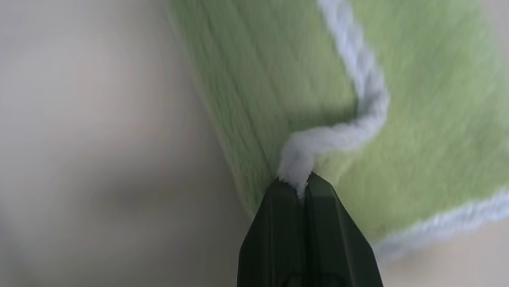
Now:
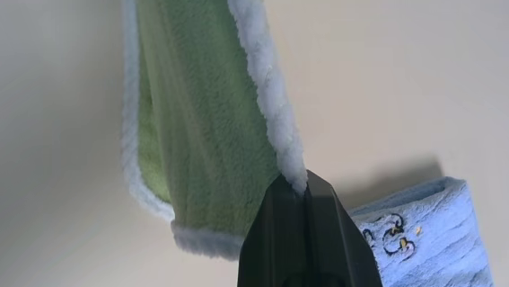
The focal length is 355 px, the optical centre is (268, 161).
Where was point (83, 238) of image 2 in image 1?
hidden
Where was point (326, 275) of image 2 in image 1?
on the gripper
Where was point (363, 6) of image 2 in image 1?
out of view
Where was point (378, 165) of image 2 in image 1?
out of view
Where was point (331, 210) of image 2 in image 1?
on the gripper
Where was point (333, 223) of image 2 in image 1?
on the gripper
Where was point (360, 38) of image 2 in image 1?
out of view
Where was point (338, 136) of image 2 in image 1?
out of view
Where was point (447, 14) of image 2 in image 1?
out of view
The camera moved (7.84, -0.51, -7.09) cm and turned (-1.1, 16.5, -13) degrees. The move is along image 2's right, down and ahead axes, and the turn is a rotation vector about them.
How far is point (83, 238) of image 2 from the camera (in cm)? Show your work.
Same point in image 1: hidden, so can't triangulate
Depth by eye ≈ 21.1 cm
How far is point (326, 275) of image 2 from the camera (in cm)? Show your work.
Same point in image 1: it moves with the camera, so can't triangulate
Depth by eye ≈ 7.9 cm
